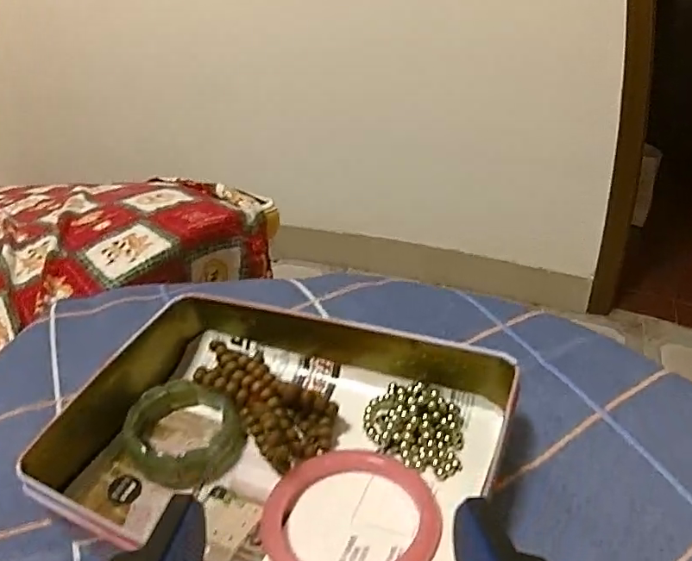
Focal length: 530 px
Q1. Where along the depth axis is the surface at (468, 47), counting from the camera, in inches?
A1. 45.3

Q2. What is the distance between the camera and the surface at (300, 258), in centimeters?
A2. 167.2

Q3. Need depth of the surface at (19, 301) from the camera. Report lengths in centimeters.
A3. 40.5

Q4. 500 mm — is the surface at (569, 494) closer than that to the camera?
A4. yes

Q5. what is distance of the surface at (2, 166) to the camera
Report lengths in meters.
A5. 2.004

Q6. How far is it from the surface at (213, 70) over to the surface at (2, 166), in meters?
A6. 1.293

